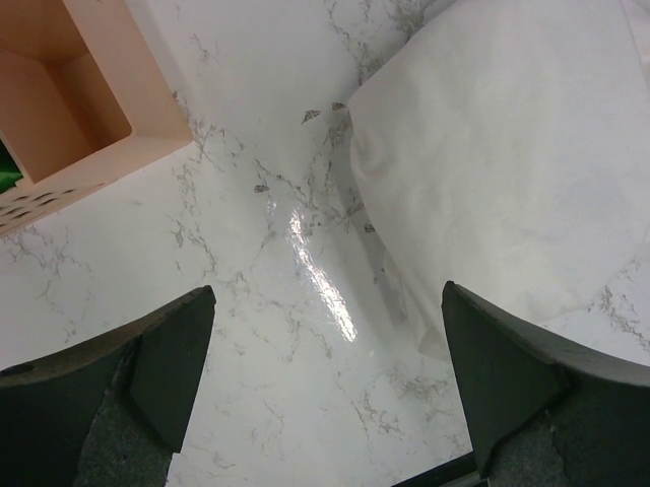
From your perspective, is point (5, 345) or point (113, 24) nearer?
point (113, 24)

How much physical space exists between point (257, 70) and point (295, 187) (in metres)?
0.08

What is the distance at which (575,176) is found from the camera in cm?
23.5

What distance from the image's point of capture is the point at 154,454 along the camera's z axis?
0.10 metres

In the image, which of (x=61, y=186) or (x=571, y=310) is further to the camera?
(x=571, y=310)

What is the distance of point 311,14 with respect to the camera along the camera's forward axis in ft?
0.87

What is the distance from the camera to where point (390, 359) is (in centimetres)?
32.1

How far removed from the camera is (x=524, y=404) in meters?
0.09

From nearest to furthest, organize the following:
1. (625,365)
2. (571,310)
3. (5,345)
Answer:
(625,365)
(571,310)
(5,345)

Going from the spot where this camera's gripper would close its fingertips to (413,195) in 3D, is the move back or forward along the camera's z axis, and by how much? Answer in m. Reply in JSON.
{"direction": "forward", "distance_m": 0.089}

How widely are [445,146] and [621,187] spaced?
0.12 metres

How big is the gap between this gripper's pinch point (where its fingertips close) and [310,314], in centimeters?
16.6

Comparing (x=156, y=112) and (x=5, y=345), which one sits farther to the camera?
(x=5, y=345)

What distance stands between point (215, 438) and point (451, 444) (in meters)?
0.20

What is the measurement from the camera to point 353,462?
342mm

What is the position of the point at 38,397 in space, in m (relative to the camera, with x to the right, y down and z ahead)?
(-0.045, 0.023, 0.060)

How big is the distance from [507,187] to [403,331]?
0.14 metres

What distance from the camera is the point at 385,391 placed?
1.073ft

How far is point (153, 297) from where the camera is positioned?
1.009 feet

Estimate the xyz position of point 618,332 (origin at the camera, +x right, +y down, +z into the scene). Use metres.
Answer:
(0.231, 0.070, 0.317)

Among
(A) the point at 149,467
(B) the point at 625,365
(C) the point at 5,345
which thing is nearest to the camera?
(B) the point at 625,365

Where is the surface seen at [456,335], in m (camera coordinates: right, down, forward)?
(0.042, 0.030, 0.133)

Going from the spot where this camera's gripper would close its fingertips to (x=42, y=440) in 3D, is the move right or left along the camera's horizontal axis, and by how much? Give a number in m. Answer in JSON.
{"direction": "left", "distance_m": 0.044}

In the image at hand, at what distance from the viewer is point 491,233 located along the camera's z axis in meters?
0.24

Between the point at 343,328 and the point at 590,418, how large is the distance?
0.835 feet

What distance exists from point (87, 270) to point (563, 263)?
335 millimetres

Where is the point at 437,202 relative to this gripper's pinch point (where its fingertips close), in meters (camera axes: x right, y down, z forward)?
(0.065, -0.044, 0.088)
